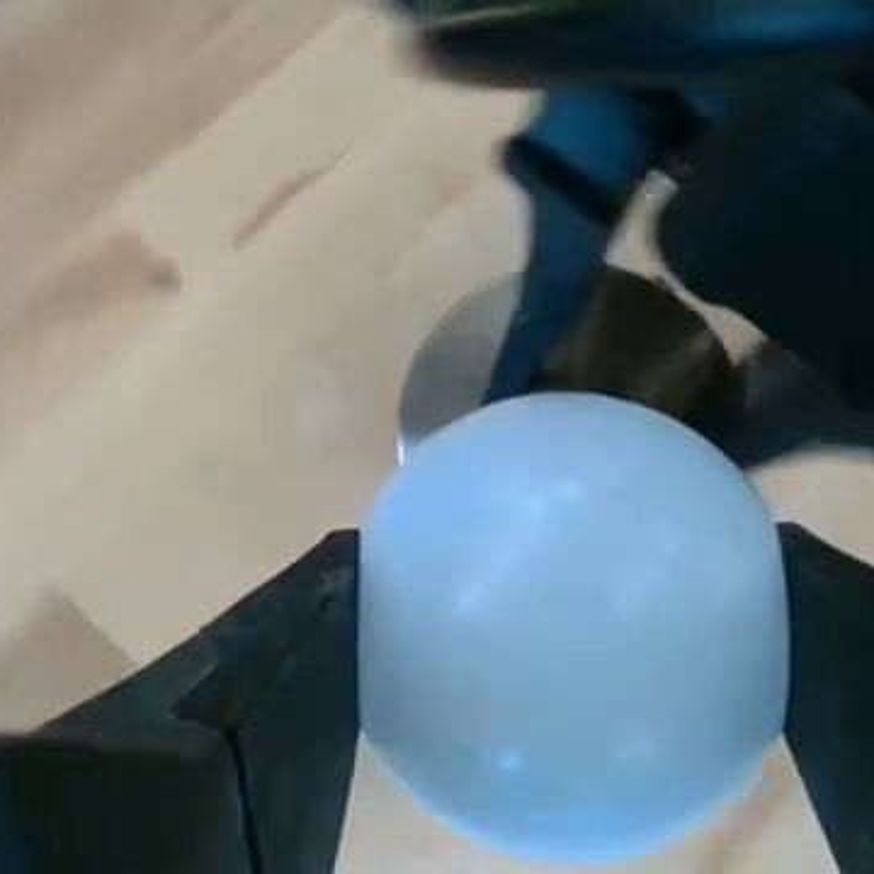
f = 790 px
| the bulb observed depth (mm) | 87 |
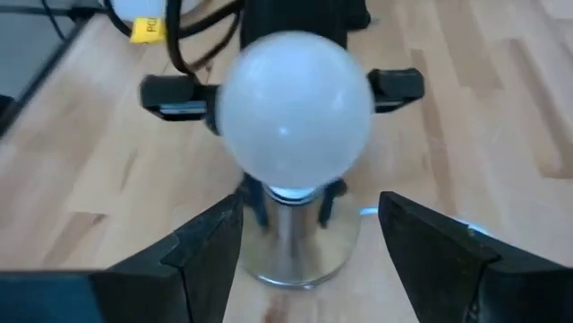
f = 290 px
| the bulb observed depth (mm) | 86 |
